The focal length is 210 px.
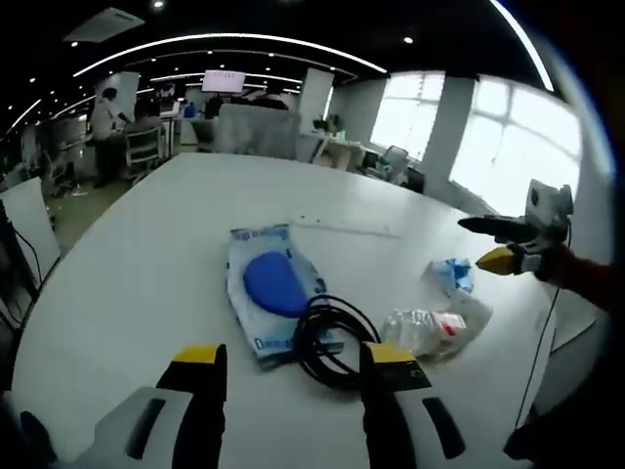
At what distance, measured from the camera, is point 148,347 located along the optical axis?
0.528ft

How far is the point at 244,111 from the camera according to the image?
2.911ft

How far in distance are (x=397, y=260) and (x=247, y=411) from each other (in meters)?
0.34

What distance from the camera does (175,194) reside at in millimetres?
428

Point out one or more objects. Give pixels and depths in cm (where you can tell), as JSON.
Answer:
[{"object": "long white power strip", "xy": [347, 228], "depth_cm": 41.8}, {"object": "clear plastic bottle", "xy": [425, 330]}, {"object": "large white round bench", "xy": [127, 264], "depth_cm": 23.9}]

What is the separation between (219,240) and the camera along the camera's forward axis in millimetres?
324

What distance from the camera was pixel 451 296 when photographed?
301 mm

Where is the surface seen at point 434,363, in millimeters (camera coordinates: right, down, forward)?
(168, 153, 199)

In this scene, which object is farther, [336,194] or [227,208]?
[336,194]

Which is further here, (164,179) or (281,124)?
(281,124)

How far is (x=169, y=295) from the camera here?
0.22 meters

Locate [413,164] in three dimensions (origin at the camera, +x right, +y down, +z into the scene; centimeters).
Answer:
(160.7, -121.1, 259.7)

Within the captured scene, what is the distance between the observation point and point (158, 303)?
0.21 m

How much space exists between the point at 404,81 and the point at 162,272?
13.977 ft

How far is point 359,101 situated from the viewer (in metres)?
3.90

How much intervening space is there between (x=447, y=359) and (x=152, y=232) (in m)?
0.53

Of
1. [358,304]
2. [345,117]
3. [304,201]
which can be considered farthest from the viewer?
[345,117]

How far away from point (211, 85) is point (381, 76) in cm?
375.3
